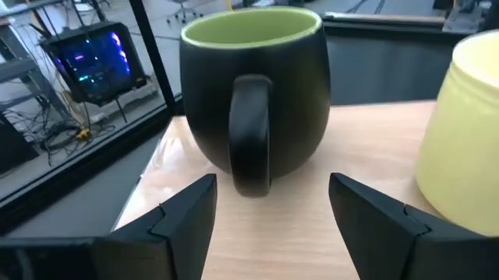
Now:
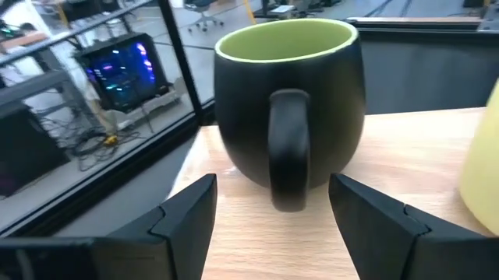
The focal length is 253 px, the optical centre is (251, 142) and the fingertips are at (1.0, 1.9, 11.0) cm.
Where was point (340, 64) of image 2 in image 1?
[303, 51]
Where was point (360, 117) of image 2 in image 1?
[325, 106]
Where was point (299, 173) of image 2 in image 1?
[260, 159]
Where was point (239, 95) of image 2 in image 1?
[204, 81]
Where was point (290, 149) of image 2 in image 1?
[250, 136]
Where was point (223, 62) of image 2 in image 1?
[187, 47]
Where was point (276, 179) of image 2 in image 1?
[237, 165]
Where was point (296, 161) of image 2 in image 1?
[257, 147]
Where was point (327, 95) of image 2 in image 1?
[289, 81]
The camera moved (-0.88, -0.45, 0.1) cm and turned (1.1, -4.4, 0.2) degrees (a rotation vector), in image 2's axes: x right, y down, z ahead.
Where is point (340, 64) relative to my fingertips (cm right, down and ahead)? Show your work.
Same point in image 1: (303, 51)
Lens distortion: small
With the camera's turn undone = (303, 51) rotated by (-1.1, 4.4, -0.2) degrees = (323, 55)
Shift in x = 323 − 340 = -17 px
Pixels from centre = 323 − 251 = 72 px
Depth = (focal length × move right − pixels from centre × move ahead) / shift = (253 × (-0.88) − 72 × 0.1) / (-17) = (-222.64 − 7.2) / (-17) = -229.84 / (-17) = 13.5 cm
Right of the camera = (x − centre x) × depth / focal length = (340 − 251) × 13.5 / 253 = 4.7 cm
Down from the camera = (y − centre y) × depth / focal length = (64 − 142) × 13.5 / 253 = -4.2 cm
From the fingertips = (right, down, depth) − fingertips = (4.7, -4.2, 13.5) − (1.0, 1.9, 11.0) = (3.7, -6.1, 2.5) cm
Between the fingers? no
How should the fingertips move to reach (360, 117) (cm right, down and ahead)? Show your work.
Same point in image 1: (325, 106)
Lens distortion: small
With the camera's turn undone = (325, 106) rotated by (-1.1, 4.4, -0.2) degrees = (346, 110)
Shift in x = 346 − 360 = -14 px
Pixels from centre = 346 − 251 = 95 px
Depth = (focal length × move right − pixels from centre × move ahead) / shift = (253 × (-0.88) − 95 × 0.1) / (-14) = (-222.64 − 9.5) / (-14) = -232.14 / (-14) = 16.6 cm
Right of the camera = (x − centre x) × depth / focal length = (360 − 251) × 16.6 / 253 = 7.2 cm
Down from the camera = (y − centre y) × depth / focal length = (117 − 142) × 16.6 / 253 = -1.6 cm
From the fingertips = (right, down, depth) − fingertips = (7.2, -1.6, 16.6) − (1.0, 1.9, 11.0) = (6.2, -3.5, 5.6) cm
Between the fingers? no
